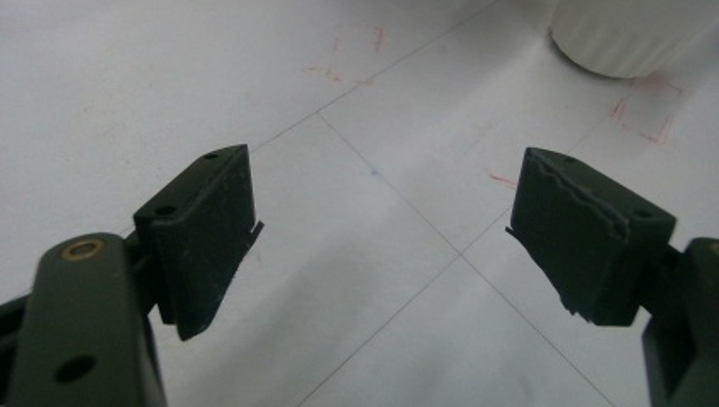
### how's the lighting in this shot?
dim and soft, with faint shadows

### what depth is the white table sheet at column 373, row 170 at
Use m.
~0.162 meters

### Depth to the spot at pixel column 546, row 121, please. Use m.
~0.180 meters

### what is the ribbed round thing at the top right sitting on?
a white surface with thin lines

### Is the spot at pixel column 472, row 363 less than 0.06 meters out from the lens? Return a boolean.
False

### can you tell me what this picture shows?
two dark gripper jaws are open over a white surface with thin dark lines and faint red marks, and part of a white ribbed container is at the top right.

